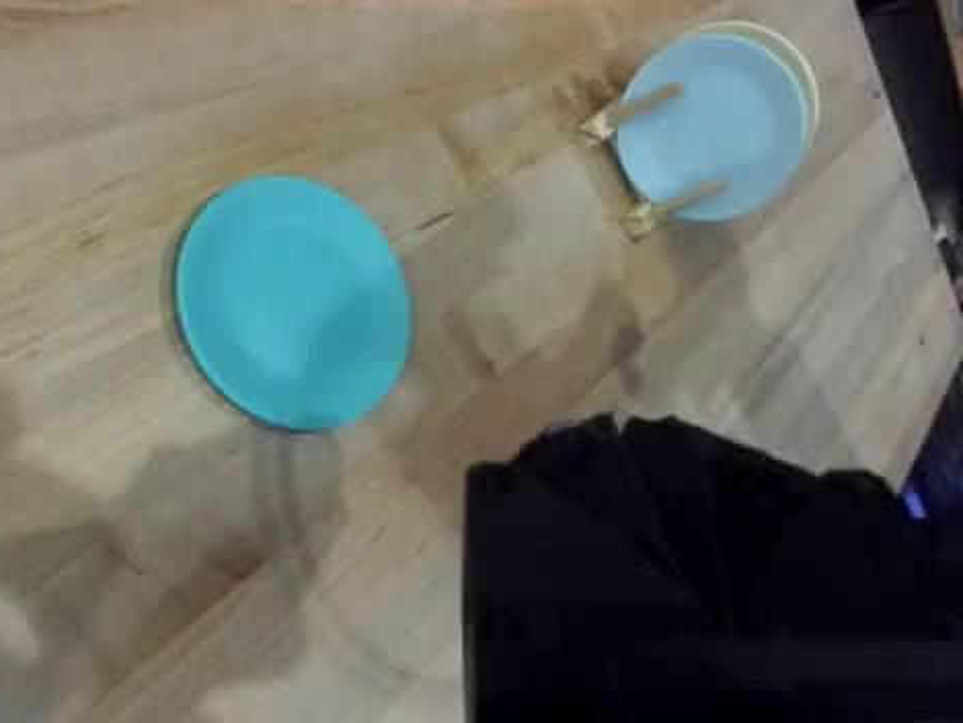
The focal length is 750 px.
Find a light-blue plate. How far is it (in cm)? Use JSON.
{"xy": [292, 288], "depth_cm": 33.6}
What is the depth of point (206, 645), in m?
0.292
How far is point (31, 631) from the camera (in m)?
0.256
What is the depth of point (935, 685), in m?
0.104
